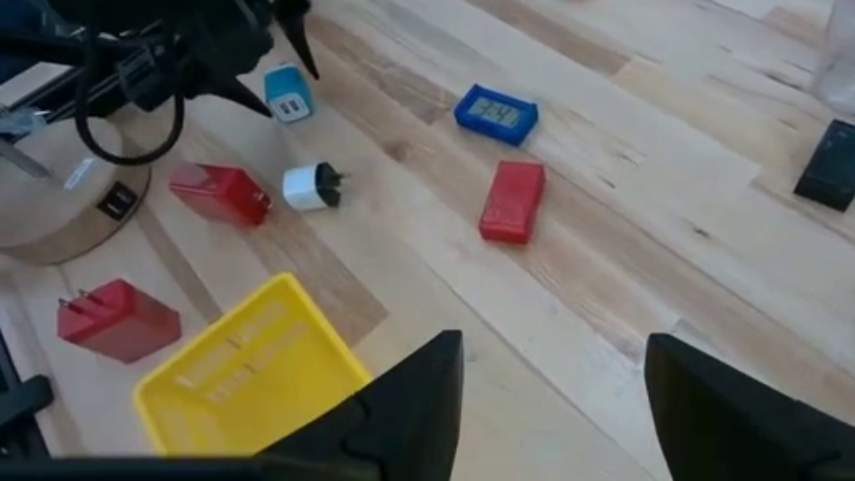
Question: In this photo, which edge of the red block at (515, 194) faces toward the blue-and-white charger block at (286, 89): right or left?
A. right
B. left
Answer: B. left

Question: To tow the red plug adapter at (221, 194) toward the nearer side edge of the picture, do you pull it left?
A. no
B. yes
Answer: B. yes

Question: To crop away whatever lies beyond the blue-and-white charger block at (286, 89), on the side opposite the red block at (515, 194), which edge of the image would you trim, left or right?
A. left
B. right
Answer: A. left

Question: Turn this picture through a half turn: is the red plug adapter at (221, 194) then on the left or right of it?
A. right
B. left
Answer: A. right

